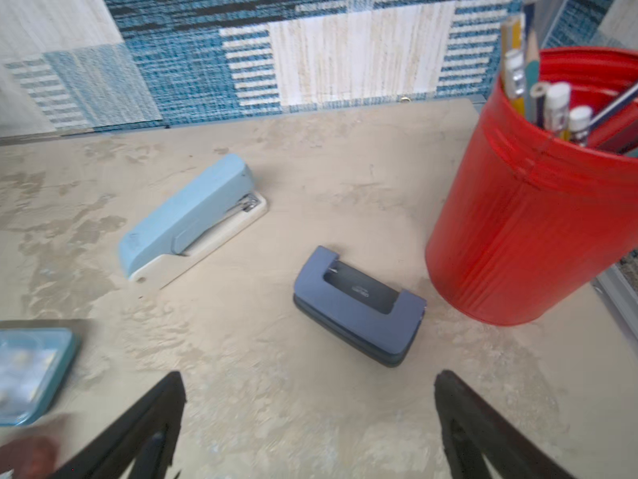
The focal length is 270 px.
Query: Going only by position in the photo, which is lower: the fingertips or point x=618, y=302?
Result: In the photo, the fingertips appear lower than point x=618, y=302.
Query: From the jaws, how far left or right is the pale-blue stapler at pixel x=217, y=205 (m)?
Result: That's 0.095m to the left.
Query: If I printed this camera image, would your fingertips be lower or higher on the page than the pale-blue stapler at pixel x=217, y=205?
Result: In the camera image, the fingertips appear lower than the pale-blue stapler at pixel x=217, y=205.
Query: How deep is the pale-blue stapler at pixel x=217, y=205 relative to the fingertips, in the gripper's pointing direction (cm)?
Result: 19.0cm ahead.
